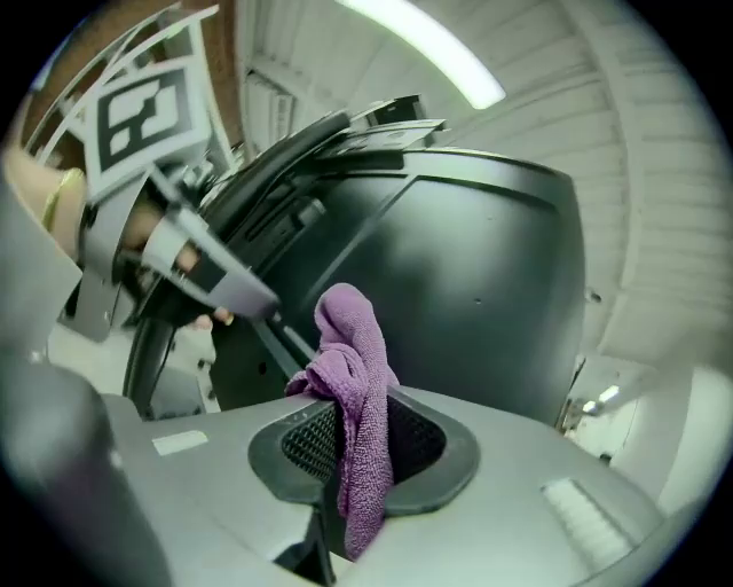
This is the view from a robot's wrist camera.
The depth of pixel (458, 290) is 0.15 meters.
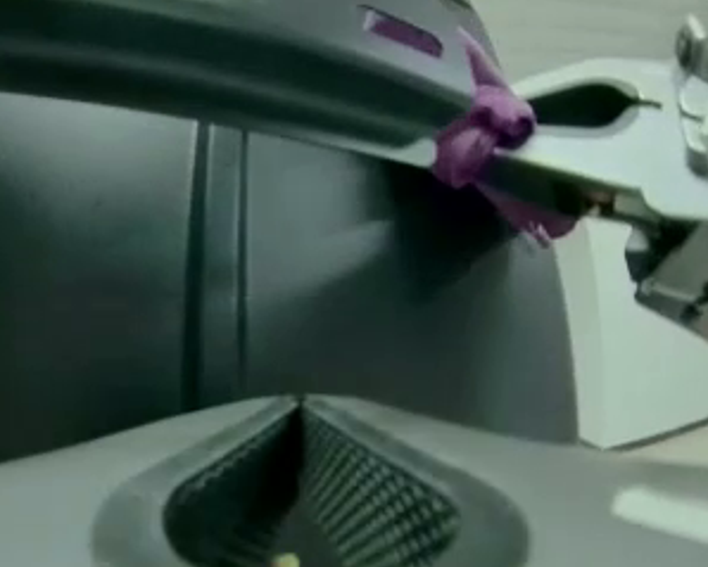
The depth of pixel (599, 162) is 0.14 meters.
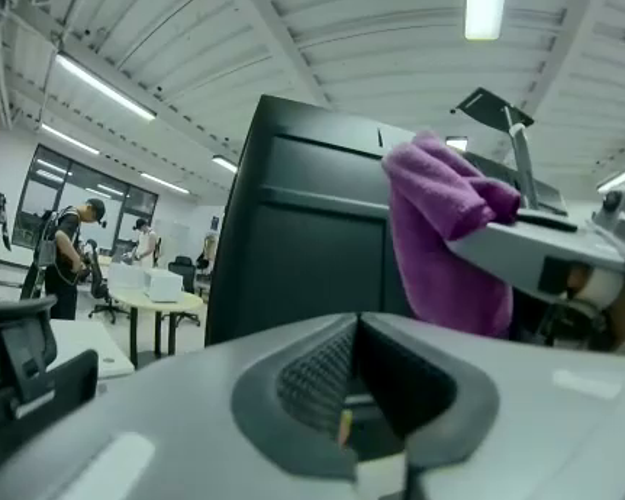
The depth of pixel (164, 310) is 1.85 meters.
